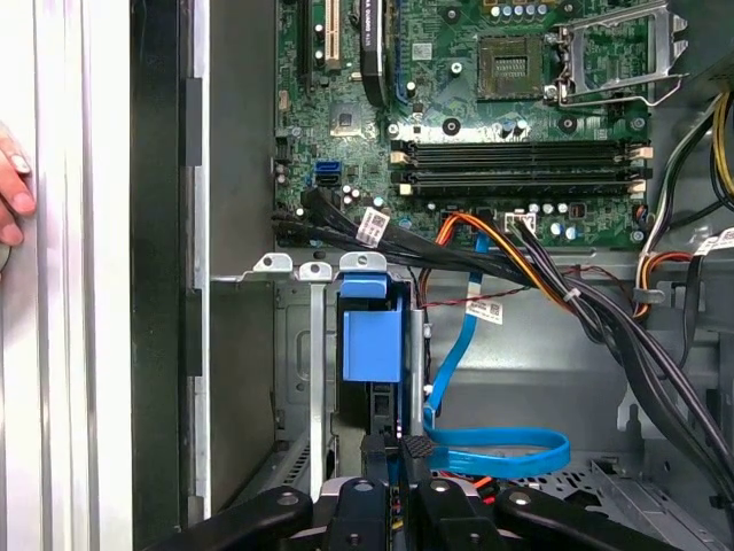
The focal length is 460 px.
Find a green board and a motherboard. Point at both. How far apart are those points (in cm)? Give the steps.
Green board: at (429, 43), depth: about 30.5 cm
Motherboard: at (424, 109), depth: about 30.6 cm
Difference in the image plane: about 4.5 cm
Depth difference = 30.6 - 30.5 = 0.1 cm
Total distance = sqrt(difference in the image plane^2 + depth difference^2) = sqrt(4.5^2 + 0.1^2) = 4.5 cm
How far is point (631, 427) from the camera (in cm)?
25.4
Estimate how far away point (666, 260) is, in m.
0.269
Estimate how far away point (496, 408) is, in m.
0.322
